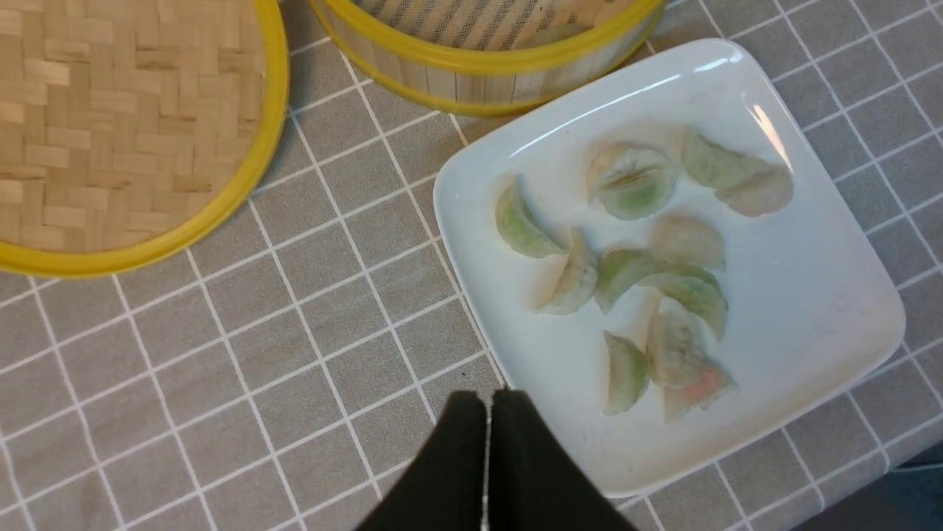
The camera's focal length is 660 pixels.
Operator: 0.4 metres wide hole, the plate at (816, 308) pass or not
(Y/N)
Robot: Y
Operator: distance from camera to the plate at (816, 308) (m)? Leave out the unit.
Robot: 0.412
